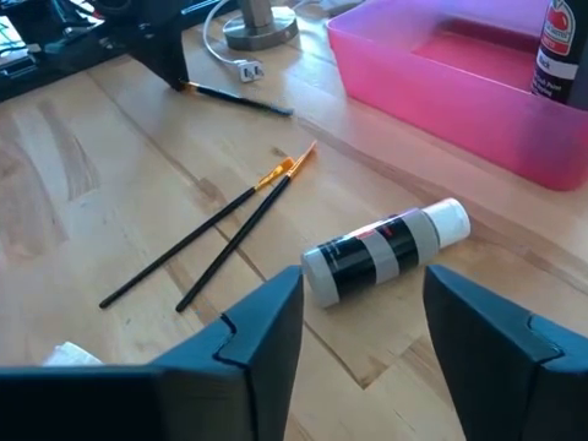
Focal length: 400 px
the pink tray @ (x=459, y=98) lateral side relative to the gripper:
right
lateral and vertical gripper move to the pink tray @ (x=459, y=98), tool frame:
7.8 cm to the right and 3.5 cm up
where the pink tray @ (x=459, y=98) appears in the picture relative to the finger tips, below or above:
above
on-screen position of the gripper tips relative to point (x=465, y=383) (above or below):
above
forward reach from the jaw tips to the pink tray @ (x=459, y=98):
20.0 cm
